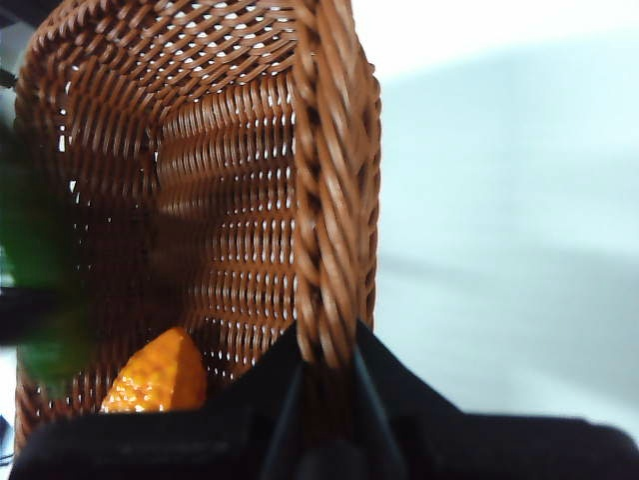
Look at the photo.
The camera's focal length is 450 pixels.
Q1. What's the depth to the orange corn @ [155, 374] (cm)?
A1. 20.4 centimetres.

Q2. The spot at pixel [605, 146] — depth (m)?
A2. 0.250 metres.

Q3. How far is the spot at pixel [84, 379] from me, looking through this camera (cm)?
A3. 22.8 centimetres.

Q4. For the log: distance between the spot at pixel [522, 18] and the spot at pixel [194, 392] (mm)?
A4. 301 millimetres.

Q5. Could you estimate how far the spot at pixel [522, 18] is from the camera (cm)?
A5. 29.7 centimetres.

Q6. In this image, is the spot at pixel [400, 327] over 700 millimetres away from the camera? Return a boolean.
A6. False

